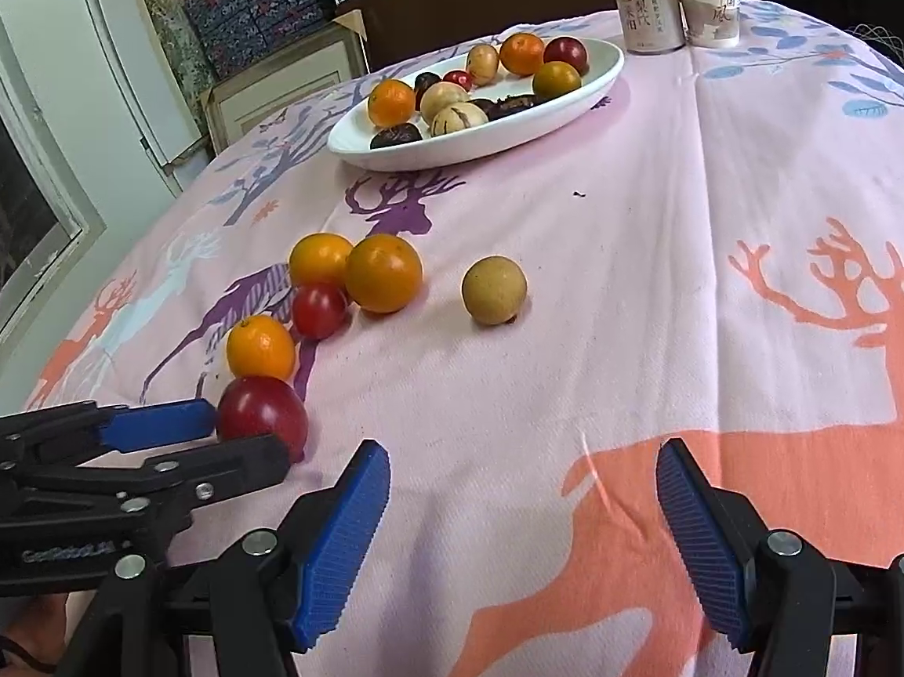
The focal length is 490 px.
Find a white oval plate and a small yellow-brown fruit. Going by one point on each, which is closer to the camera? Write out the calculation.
White oval plate: at (559, 113), depth ≈ 28.9 cm
Small yellow-brown fruit: at (493, 286), depth ≈ 19.5 cm
Comparison: 19.5 < 28.9
Closer to the camera: small yellow-brown fruit
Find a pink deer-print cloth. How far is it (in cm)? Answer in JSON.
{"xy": [781, 261], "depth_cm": 18.6}
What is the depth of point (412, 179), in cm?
33.2
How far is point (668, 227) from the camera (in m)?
0.220
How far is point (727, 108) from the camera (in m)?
0.291
